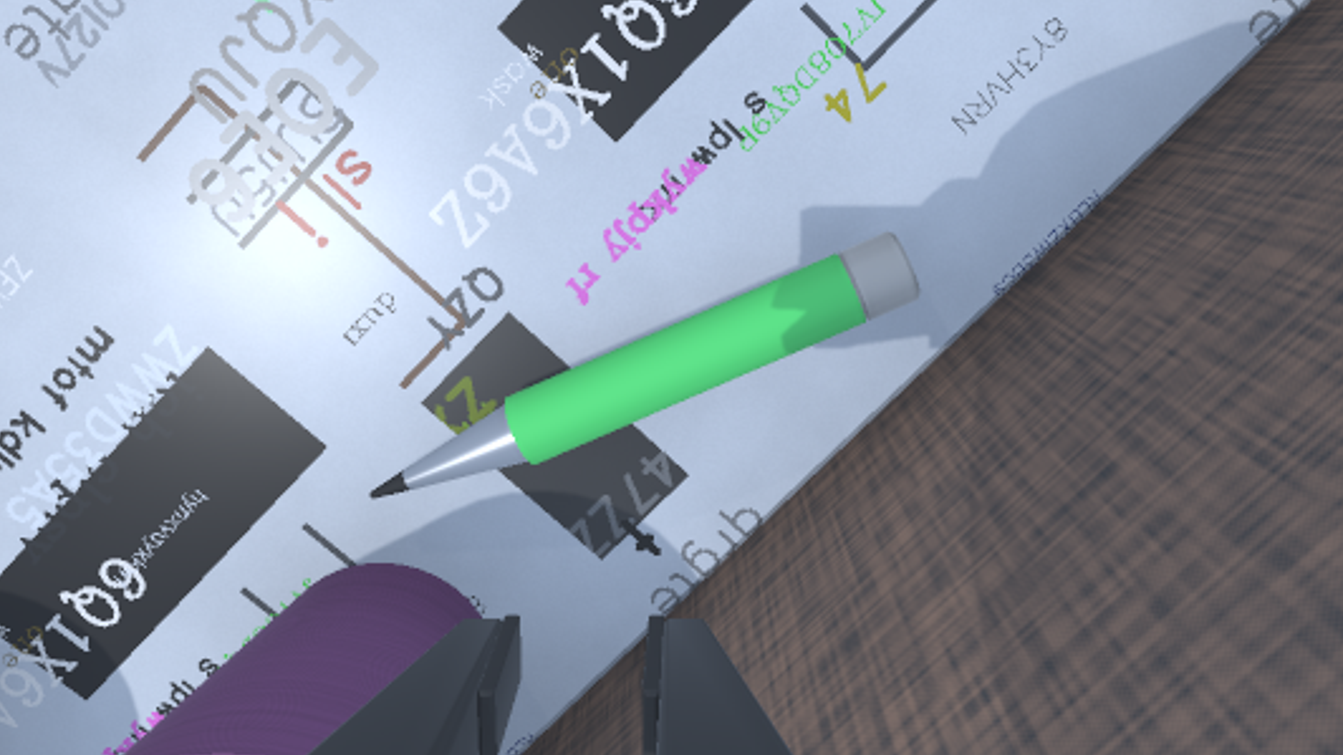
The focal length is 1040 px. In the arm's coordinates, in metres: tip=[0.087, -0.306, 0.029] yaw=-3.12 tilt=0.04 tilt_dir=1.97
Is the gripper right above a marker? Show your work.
Marker: at (675, 364)
Spot straight below the gripper: (622, 409)
Offset right in the picture ≈ 0.012 m
Offset up in the picture ≈ 0.011 m
Picture right, in the arm's axes = (cos(yaw), sin(yaw)) = (cos(-3.12), sin(-3.12)) = (-1.000, -0.022)
Picture up, in the arm's axes = (-sin(yaw), cos(yaw)) = (0.022, -1.000)
Move = offset right × picture right + offset up × picture up = 0.012 × (-1.000, -0.022) + 0.011 × (0.022, -1.000) = (-0.012, -0.011) m
Target = tip + move = (0.087, -0.306) + (-0.012, -0.011) = (0.075, -0.317) m
Length of the move = √((-0.012)² + (-0.011)²) = 0.016 m
Lined up (within 0.02 m)? 0.016 < 0.02, so yes
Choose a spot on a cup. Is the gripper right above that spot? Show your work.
Cup: at (251, 733)
Spot straight below the gripper: (622, 409)
Offset right in the picture ≈ -0.059 m
Offset up in the picture ≈ -0.035 m
Picture right, in the arm's axes = (cos(yaw), sin(yaw)) = (cos(-3.12), sin(-3.12)) = (-1.000, -0.022)
Picture up, in the arm's axes = (-sin(yaw), cos(yaw)) = (0.022, -1.000)
Move = offset right × picture right + offset up × picture up = -0.059 × (-1.000, -0.022) + (-0.035) × (0.022, -1.000) = (0.058, 0.036) m
Target = tip + move = (0.087, -0.306) + (0.058, 0.036) = (0.145, -0.270) m
Length of the move = √(0.058² + 0.036²) = 0.068 m
Lined up (within 0.02 m)? 0.068 ≥ 0.02, so no
